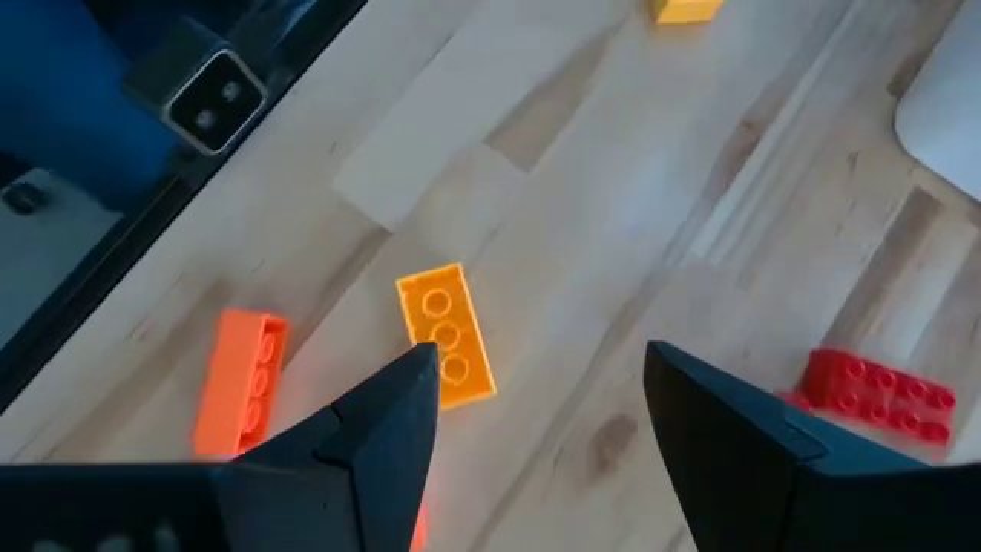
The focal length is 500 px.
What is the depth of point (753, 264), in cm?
26.8
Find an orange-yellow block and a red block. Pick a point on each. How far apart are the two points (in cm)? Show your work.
Orange-yellow block: pixel (434, 293), depth ≈ 23.5 cm
Red block: pixel (849, 385), depth ≈ 24.5 cm
Offset across the image ≈ 21.0 cm
Depth offset = 24.5 - 23.5 = 1.0 cm
Straight-line distance = √(offset across the image² + depth offset²) = √(21.0² + 1.0²) = 21.0 cm
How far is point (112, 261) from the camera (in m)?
0.247
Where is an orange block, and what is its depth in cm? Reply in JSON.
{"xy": [250, 344], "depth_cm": 21.6}
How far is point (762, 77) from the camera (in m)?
0.285
